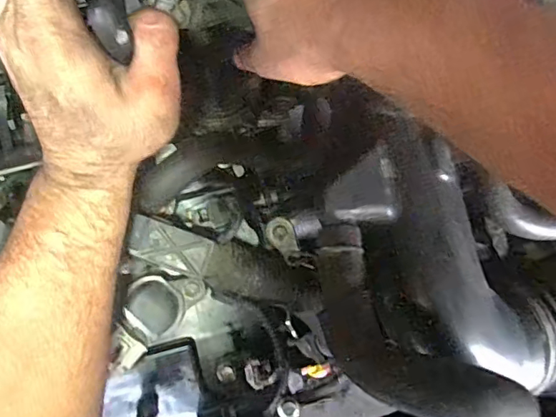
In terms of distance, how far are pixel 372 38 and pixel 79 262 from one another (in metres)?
0.168

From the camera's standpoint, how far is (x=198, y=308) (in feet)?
1.233

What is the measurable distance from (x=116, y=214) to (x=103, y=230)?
10 mm

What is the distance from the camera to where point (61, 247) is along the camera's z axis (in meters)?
0.235

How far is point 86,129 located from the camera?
219mm

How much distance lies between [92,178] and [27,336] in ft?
0.256

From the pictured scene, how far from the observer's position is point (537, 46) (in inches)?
7.37

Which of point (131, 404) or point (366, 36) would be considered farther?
point (131, 404)

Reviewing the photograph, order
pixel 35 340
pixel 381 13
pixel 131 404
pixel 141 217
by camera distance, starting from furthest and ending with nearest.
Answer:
pixel 131 404
pixel 141 217
pixel 35 340
pixel 381 13

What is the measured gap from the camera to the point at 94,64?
20.6 cm

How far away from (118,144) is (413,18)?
0.453 feet

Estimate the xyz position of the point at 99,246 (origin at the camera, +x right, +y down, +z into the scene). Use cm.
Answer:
(-8.8, 1.8, 24.3)

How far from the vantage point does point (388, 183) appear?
0.949ft

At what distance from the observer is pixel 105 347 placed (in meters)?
0.265

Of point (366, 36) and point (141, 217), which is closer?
point (366, 36)

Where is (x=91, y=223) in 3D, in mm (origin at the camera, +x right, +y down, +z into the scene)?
(-91, 7, 241)

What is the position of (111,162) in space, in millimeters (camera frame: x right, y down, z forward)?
(-81, -23, 237)

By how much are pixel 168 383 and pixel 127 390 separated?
29 mm

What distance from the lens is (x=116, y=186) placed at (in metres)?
0.246

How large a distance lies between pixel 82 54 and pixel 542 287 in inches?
11.10

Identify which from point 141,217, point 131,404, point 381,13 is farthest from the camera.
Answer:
point 131,404

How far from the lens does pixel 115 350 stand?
32.6 centimetres
